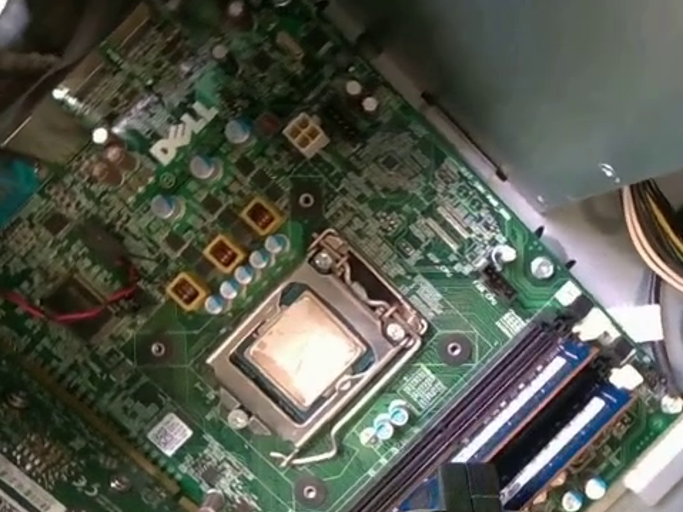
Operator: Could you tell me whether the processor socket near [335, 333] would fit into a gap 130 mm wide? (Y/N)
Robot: Y.
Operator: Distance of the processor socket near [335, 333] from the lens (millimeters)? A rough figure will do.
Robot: 199 mm.
